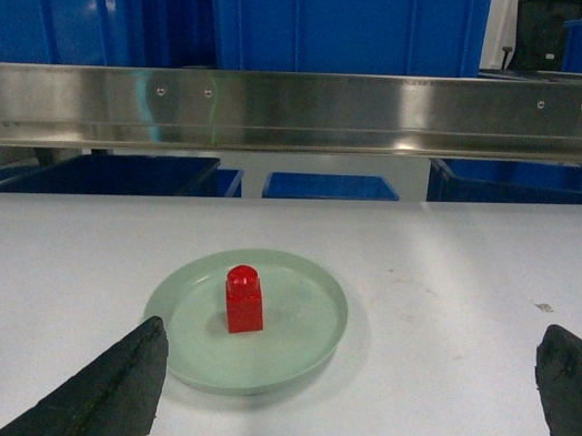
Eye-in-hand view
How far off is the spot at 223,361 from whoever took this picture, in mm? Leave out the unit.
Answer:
367
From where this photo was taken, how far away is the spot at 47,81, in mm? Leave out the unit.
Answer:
536
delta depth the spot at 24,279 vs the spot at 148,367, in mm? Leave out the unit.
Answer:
379
